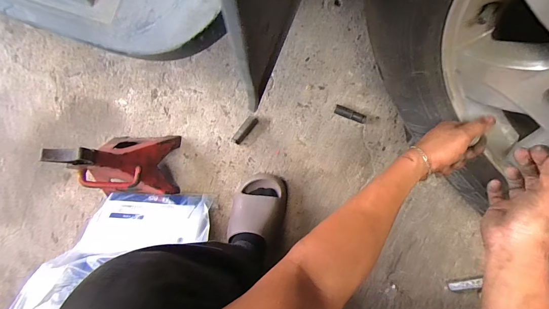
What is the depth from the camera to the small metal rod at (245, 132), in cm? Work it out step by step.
Edges: (255, 116), (234, 143)
True size across the view: about 8.3 cm
Size in the image = sqrt((255 - 234)^2 + (143 - 116)^2) = 34 px
Focal length: about 290 px
Depth = focal length * true size / size in the image = 290 * 8.3 / 34 = 70.8 cm
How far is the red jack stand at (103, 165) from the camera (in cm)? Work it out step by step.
Edges: (42, 149), (179, 147)
True size across the view: about 28.9 cm
Size in the image = sqrt((179 - 42)^2 + (149 - 147)^2) = 137 px
Depth = focal length * true size / size in the image = 290 * 28.9 / 137 = 61.2 cm
